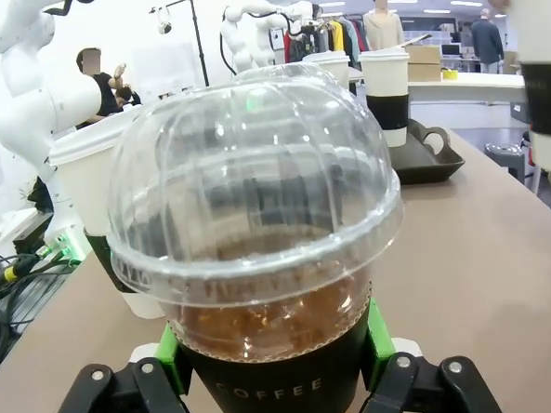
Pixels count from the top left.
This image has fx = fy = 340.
Operator: Tell me whether the spot at <312, 19> is closer to the camera than the spot at <62, 88>. Reply YES or NO.
Robot: NO
Operator: Judging from the image, how far is the spot at <274, 283> from the spot at <335, 42>? Report lengths in m.
Robot: approx. 4.016 m
Operator: Depth of the spot at <517, 87> from the viewer? Report lengths in m.
Robot: approx. 1.359 m
Operator: Guess how far the spot at <129, 402> is from the lens. Report lengths in m.
Robot: approx. 0.084 m
Operator: How far is the spot at <129, 402> to the spot at <312, 19>? Report lengths in m.
Robot: approx. 2.310 m
Operator: camera distance: the spot at <75, 167> less than the spot at <335, 42>? Reply YES or NO.
Robot: YES
Operator: In three-dimensional space, how far apart are the spot at <517, 87> and the spot at <62, 88>? Report lengths in m.
Robot: approx. 1.909 m
Operator: Find the depth of the spot at <274, 283>. Report lengths in m.
Robot: approx. 0.072 m
